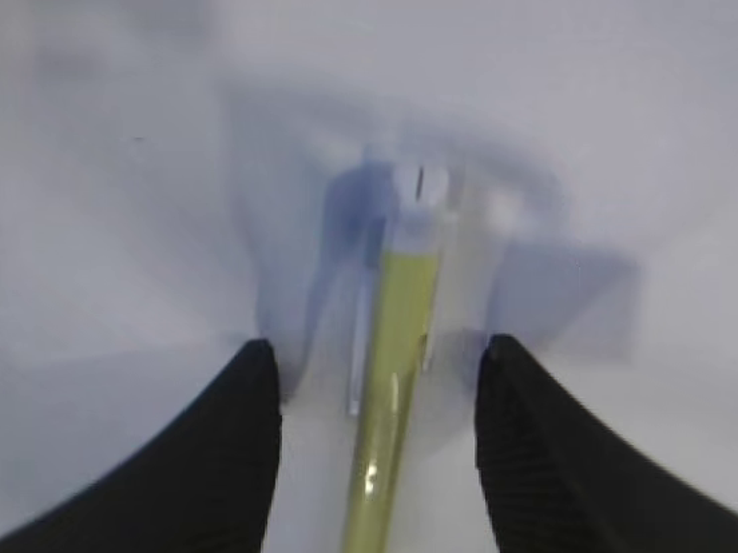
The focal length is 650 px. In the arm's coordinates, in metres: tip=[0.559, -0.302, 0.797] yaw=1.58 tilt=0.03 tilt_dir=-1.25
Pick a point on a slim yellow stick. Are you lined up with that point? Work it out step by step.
Slim yellow stick: pixel (397, 392)
Where the gripper would land: (373, 357)
Offset right in the picture ~ 0.005 m
Offset up in the picture ~ -0.002 m
Picture right, in the arm's axes = (cos(yaw), sin(yaw)) = (cos(1.58), sin(1.58)) = (-0.009, 1.000)
Picture up, in the arm's axes = (-sin(yaw), cos(yaw)) = (-1.000, -0.009)
Move = offset right * picture right + offset up * picture up = 0.005 * (-0.009, 1.000) + (-0.002) * (-1.000, -0.009) = (0.002, 0.005) m
Goal = tip + move = (0.559, -0.302) + (0.002, 0.005) = (0.561, -0.297) m
Distance to move = sqrt(0.002**2 + 0.005**2) = 0.005 m
Lined up (within 0.02 m)? 0.005 < 0.02, so yes
